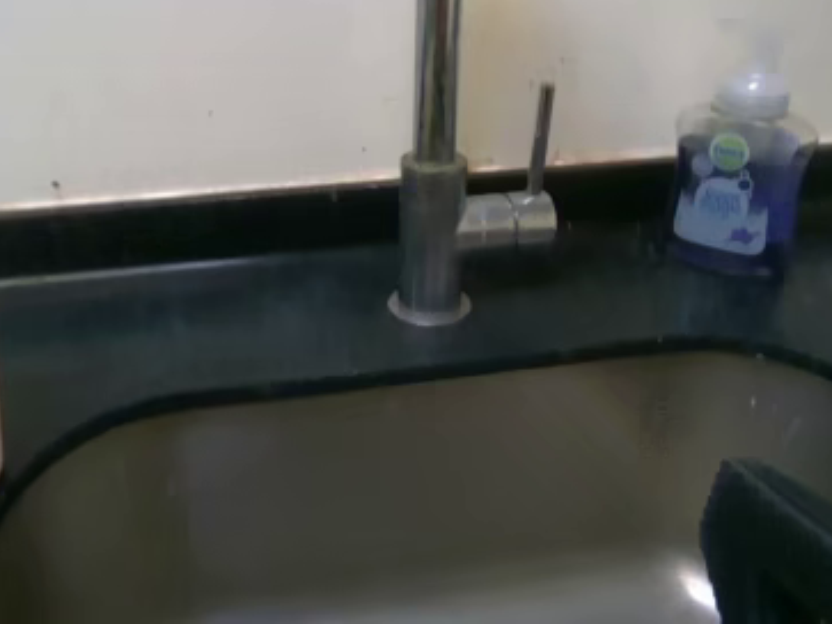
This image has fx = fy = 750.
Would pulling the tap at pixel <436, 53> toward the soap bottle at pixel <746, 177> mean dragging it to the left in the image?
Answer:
No.
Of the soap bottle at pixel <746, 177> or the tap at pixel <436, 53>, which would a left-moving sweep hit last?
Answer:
The tap.
